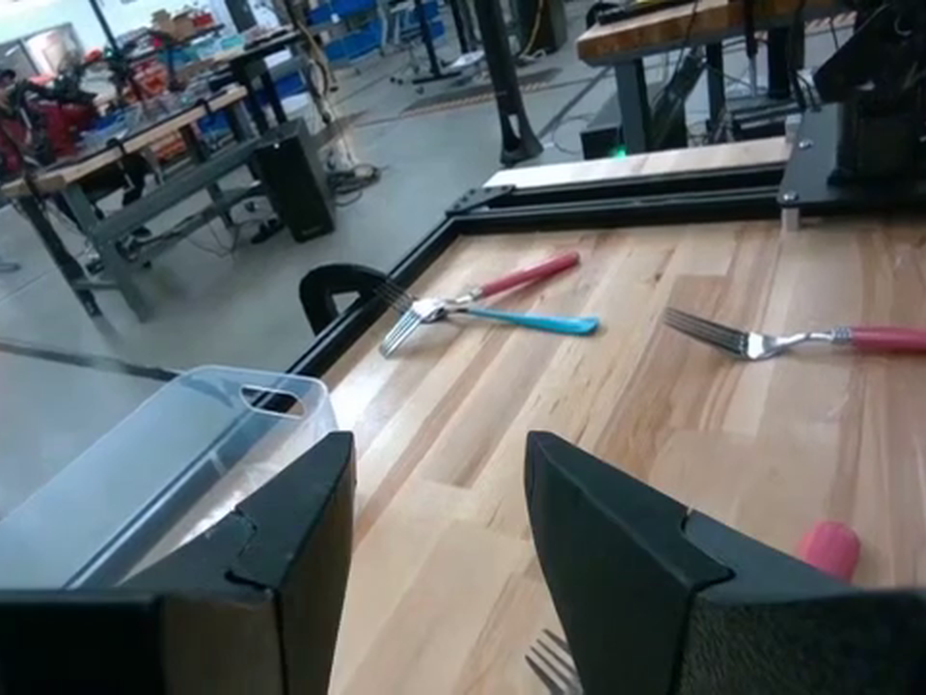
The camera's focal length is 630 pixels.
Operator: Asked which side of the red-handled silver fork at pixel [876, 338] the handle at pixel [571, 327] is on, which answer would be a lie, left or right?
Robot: right
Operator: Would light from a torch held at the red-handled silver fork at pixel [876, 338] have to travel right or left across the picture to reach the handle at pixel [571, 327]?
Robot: left
